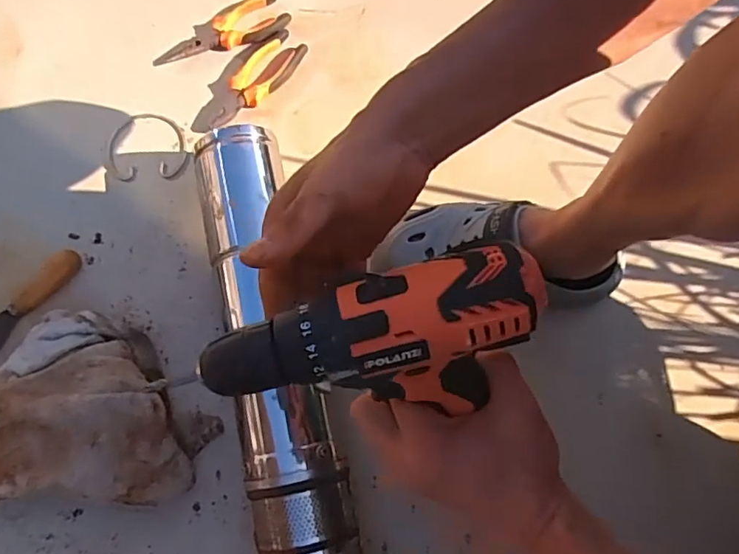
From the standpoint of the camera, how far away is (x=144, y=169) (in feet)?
1.97

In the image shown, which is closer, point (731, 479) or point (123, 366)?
point (123, 366)

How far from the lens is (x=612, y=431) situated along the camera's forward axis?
2.003 ft

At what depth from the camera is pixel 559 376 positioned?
0.61 meters

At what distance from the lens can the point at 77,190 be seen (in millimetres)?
583

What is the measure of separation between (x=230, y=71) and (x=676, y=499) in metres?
0.67

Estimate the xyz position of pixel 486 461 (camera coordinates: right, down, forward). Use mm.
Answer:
(64, 103, 320)

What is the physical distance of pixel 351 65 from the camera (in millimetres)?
661

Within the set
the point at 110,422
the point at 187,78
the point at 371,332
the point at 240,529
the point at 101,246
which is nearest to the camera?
the point at 371,332

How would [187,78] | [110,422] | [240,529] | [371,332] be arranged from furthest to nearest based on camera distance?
[187,78]
[240,529]
[110,422]
[371,332]

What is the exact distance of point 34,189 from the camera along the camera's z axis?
0.57 m

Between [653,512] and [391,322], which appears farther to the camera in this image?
[653,512]

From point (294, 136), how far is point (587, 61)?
36.7cm

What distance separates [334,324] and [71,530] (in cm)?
40.2

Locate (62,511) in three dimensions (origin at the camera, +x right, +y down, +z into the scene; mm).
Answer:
(-293, 223, 501)

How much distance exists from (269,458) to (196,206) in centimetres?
28.8

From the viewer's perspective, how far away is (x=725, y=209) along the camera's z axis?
32.4cm

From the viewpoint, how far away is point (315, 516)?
1.476 feet

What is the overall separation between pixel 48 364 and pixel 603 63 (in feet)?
1.69

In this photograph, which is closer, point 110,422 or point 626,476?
point 110,422

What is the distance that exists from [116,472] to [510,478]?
1.135ft

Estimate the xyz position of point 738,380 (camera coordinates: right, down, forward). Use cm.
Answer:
(38.2, 10.7, 61.8)

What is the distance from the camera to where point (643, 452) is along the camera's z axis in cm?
60.4
